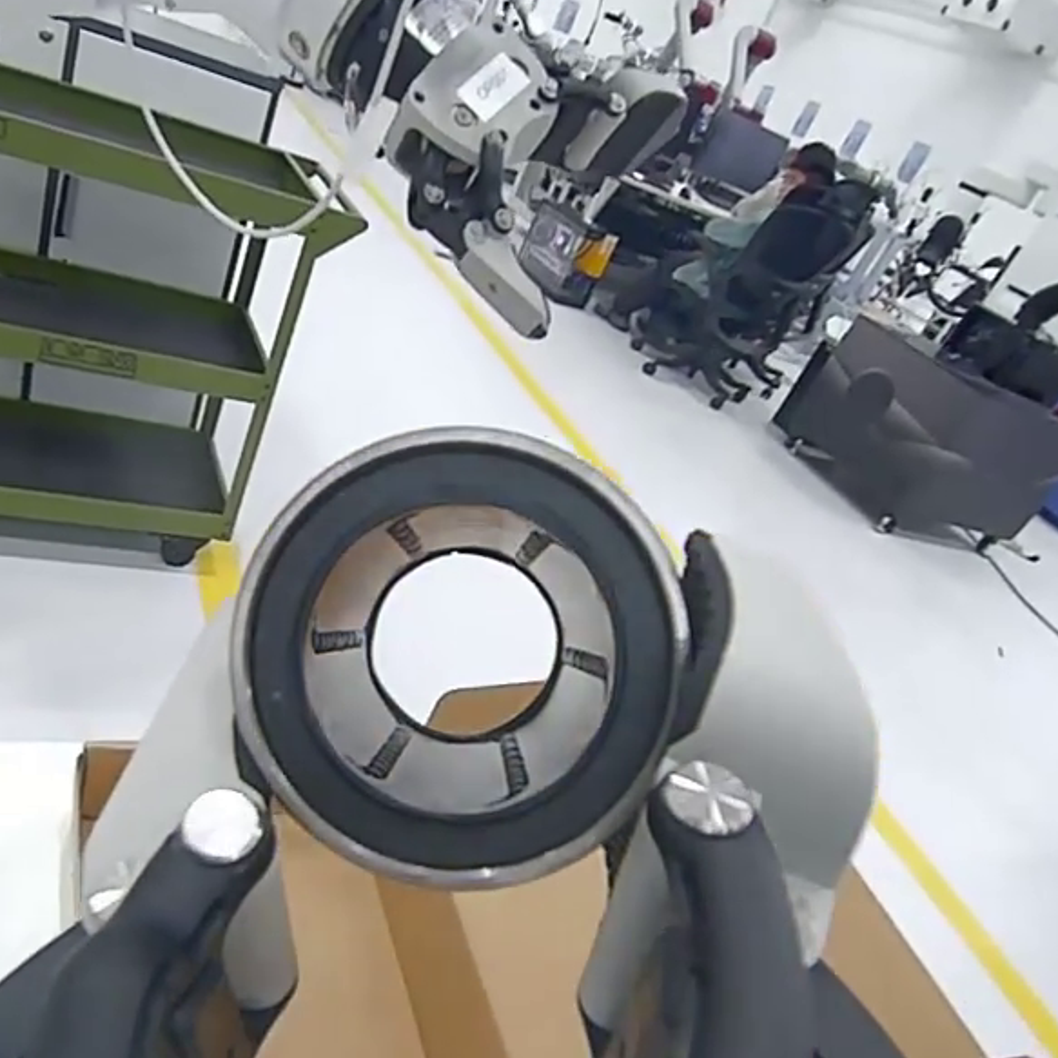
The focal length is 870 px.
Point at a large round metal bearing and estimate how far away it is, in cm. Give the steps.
Pixel: (452, 498)
Endpoints: (414, 879), (498, 433)
Size in pixels = sqrt((498 - 414)**2 + (879 - 433)**2) = 454 px
True size ~ 5.1 cm
Depth = focal length * true size / size in pixels = 870 * 5.1 / 454 = 9.8 cm
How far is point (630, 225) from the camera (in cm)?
372.7
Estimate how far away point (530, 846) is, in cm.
9.8
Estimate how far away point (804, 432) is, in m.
3.213
